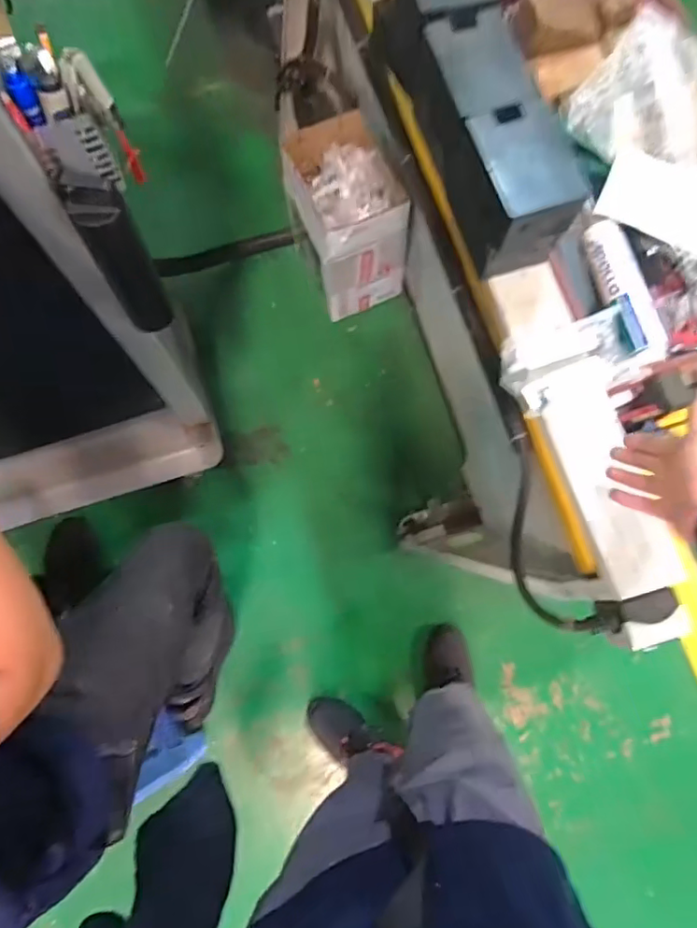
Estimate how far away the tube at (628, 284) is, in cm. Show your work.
Edges: (596, 218), (653, 361)
True size ≈ 20.5 cm
Size in pixels = √((653 - 596)² + (361 - 218)²) = 154 px
Focal length ≈ 560 px
Depth = focal length · true size / size in pixels = 560 · 20.5 / 154 = 74.5 cm
